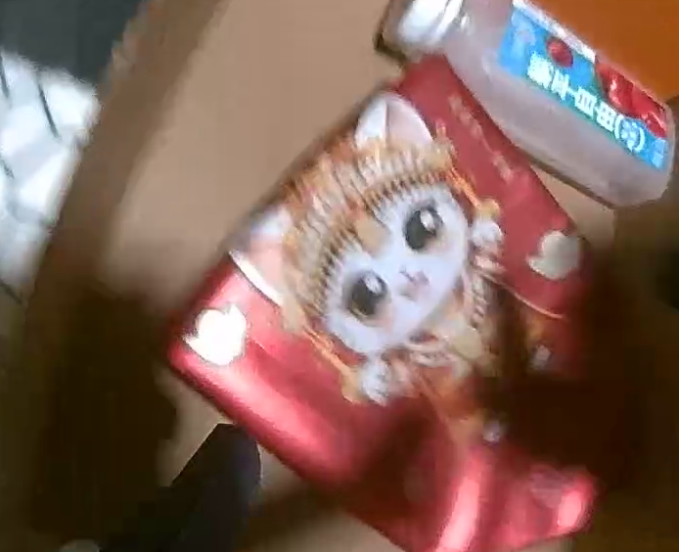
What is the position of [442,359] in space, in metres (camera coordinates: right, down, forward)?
(0.037, 0.031, 0.217)

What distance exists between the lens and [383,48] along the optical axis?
26.2 cm

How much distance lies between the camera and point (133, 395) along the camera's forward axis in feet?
0.651

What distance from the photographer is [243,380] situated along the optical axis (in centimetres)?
18.5

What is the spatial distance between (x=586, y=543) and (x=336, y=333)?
0.169 m

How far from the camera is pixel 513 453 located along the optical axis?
8.75 inches

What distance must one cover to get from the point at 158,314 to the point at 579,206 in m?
0.217

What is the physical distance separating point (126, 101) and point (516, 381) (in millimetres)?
174

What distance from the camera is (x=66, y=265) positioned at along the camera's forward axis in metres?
0.147

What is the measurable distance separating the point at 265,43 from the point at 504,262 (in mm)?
134

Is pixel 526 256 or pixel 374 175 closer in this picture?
pixel 374 175

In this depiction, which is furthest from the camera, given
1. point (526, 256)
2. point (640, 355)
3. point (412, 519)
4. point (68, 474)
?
point (640, 355)

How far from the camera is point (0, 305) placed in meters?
0.188

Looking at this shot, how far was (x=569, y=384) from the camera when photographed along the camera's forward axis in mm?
239

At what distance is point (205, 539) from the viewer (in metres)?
0.091

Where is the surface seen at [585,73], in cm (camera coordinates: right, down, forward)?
(11.2, -9.6, 25.4)

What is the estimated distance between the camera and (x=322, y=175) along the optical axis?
0.201 meters

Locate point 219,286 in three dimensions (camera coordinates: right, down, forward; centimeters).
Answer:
(-3.7, 0.3, 18.5)

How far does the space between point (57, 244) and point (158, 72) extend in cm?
6.8

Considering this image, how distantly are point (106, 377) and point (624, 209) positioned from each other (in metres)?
0.268

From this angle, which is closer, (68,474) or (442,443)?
(68,474)

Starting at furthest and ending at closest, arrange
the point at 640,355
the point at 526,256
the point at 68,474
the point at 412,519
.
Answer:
1. the point at 640,355
2. the point at 526,256
3. the point at 412,519
4. the point at 68,474

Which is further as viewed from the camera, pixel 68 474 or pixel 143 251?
pixel 143 251
